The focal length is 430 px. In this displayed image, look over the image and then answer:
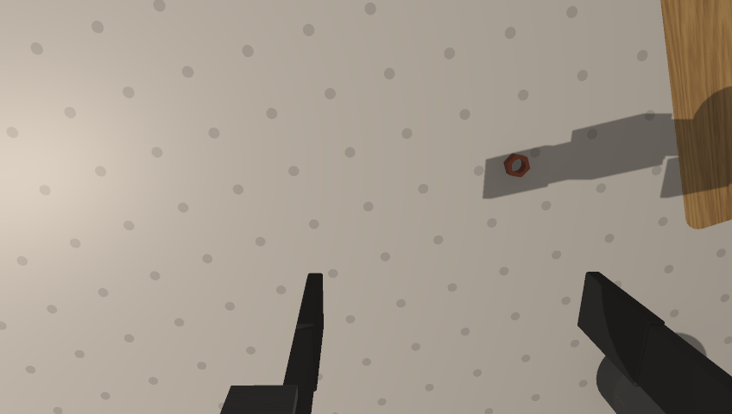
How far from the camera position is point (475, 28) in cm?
24.4

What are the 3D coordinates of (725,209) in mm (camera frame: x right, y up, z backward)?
(236, -1, -283)

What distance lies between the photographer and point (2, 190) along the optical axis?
25.7cm

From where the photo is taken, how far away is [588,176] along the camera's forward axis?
0.893ft

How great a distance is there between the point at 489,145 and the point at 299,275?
0.480 feet

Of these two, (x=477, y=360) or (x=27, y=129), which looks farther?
(x=477, y=360)

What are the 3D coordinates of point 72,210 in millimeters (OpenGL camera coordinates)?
(-179, -2, -263)

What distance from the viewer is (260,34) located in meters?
0.24

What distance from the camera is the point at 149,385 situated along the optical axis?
300 millimetres

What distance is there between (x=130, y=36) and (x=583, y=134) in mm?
269

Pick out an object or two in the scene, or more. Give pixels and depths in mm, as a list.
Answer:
- nut (522, 168): 265 mm

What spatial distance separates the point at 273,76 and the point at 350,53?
0.05 meters

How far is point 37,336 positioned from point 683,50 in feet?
1.45

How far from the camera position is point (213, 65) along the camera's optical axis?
243mm

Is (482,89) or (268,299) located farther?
(268,299)

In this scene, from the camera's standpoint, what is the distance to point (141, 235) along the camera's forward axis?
0.884 ft

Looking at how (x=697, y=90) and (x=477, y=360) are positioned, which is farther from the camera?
(x=477, y=360)

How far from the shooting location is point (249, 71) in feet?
0.80
